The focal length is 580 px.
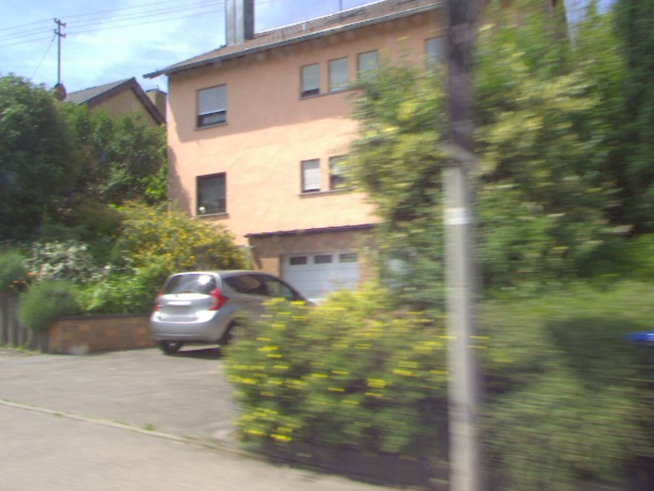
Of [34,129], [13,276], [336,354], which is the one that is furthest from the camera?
[34,129]

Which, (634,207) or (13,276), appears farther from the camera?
(13,276)

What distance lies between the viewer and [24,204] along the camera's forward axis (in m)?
13.6

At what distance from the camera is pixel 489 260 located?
15.9ft

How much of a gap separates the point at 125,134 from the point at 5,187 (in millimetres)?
7114

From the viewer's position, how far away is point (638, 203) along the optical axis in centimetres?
637

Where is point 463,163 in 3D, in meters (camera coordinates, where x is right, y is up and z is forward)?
(0.84, 0.48, 3.51)

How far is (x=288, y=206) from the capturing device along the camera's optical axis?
697 inches

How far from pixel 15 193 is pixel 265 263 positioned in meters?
5.88

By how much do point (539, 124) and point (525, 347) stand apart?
2.46m

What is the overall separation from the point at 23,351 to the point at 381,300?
7736 mm

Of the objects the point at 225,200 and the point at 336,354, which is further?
the point at 225,200

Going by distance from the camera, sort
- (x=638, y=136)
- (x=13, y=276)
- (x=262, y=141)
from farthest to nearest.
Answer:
(x=262, y=141) → (x=13, y=276) → (x=638, y=136)

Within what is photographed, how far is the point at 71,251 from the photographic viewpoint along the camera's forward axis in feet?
40.2

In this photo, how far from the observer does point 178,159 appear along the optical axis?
20069mm

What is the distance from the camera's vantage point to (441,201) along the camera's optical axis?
5.33 metres

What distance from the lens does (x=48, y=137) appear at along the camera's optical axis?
14.3 meters

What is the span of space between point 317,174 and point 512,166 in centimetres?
1217

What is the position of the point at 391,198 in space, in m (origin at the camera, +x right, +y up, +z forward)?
(0.66, 0.45, 5.87)

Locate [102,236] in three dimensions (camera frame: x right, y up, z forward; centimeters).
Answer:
(-534, 20, 1443)

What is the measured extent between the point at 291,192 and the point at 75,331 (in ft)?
26.8

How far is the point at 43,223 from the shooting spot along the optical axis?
13.0 metres

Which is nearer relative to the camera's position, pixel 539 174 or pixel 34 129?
pixel 539 174
